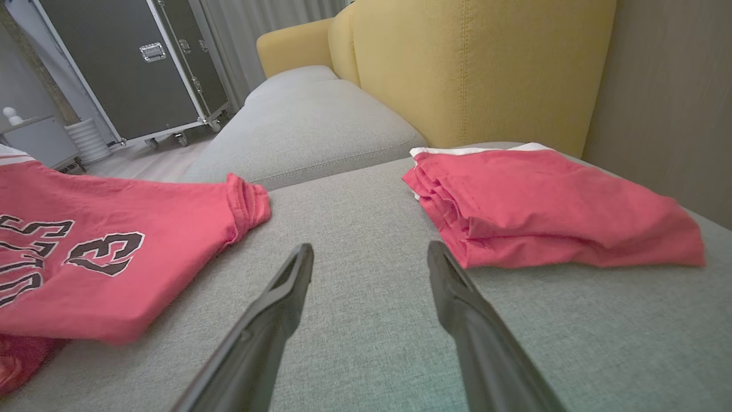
the spot at pixel (138,311) depth (from camera):
20 centimetres
measured depth of the spot at pixel (361,258):
23 centimetres
depth at the seat at (366,260):
23 centimetres
